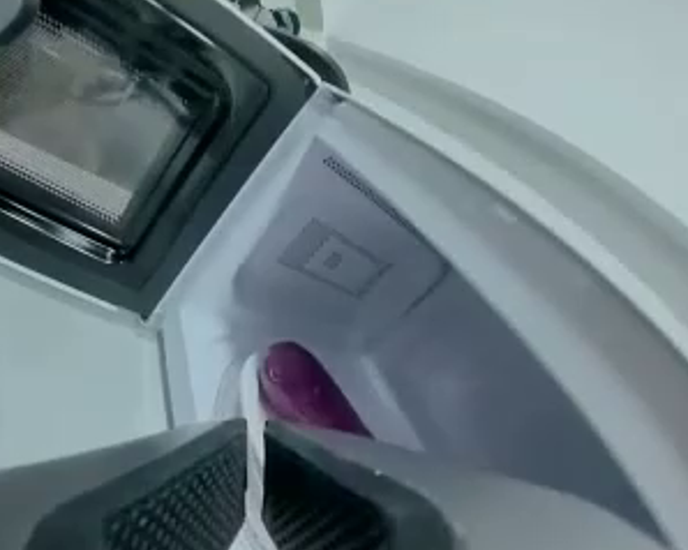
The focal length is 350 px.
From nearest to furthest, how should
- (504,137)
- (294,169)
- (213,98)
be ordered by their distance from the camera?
(213,98) < (294,169) < (504,137)

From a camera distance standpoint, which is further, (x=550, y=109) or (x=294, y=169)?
(x=550, y=109)

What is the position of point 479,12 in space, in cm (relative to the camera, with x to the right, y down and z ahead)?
(67.0, -116.1, 135.9)

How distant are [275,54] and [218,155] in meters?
0.076

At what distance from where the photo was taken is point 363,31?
5.981ft

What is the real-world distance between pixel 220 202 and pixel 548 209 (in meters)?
1.239

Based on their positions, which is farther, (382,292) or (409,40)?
(409,40)

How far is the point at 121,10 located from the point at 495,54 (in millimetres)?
1554

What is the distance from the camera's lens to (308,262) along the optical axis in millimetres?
339

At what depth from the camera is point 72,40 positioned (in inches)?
5.51

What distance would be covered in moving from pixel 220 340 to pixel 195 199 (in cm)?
12.0

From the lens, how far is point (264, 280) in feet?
1.010

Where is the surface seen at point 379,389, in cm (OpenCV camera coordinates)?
(4.6, 13.8, 42.4)

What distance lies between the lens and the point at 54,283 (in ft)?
0.711

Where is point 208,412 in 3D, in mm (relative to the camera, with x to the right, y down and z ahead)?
(-88, 95, 216)

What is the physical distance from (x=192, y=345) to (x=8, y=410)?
0.138 meters

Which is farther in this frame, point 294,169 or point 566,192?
point 566,192

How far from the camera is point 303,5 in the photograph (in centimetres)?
206.5

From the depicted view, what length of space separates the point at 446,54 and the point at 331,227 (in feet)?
5.029

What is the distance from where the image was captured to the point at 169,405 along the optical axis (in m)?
0.248

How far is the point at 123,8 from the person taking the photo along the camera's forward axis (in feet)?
0.455

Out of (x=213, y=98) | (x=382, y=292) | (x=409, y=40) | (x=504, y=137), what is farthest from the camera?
(x=409, y=40)

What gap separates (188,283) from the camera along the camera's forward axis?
26.2 cm
